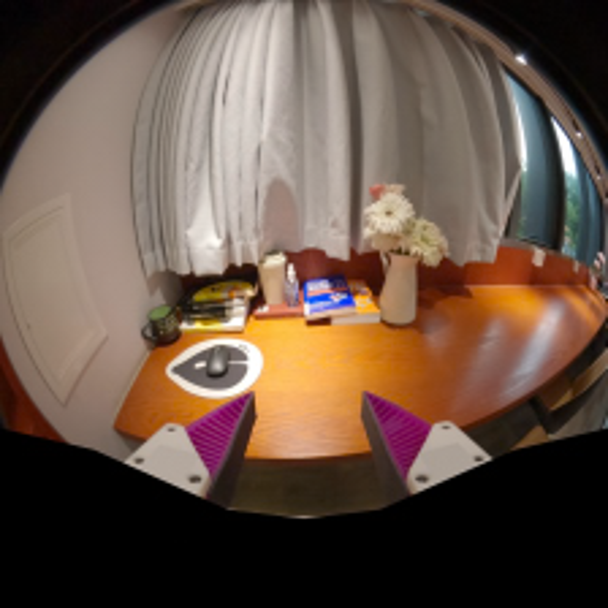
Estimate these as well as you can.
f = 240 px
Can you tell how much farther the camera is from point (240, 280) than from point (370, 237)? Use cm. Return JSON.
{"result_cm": 19.0}

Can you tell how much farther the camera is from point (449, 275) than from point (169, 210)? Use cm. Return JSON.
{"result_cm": 32.1}

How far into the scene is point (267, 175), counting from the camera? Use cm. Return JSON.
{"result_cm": 53.0}

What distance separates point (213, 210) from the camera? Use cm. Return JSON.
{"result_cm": 53.8}

